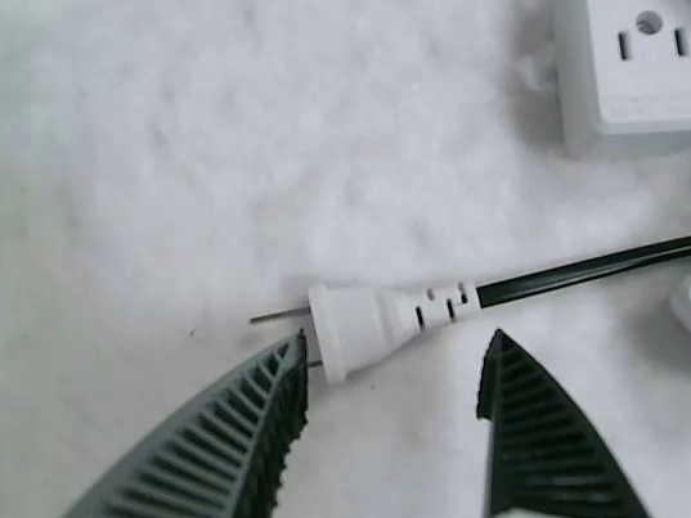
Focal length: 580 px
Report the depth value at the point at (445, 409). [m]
0.127 meters
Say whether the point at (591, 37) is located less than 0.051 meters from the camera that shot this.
No
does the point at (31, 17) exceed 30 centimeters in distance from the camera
No
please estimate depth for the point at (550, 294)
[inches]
5.0 inches
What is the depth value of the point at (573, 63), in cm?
12.4 centimeters
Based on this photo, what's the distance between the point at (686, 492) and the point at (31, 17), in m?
0.183 meters
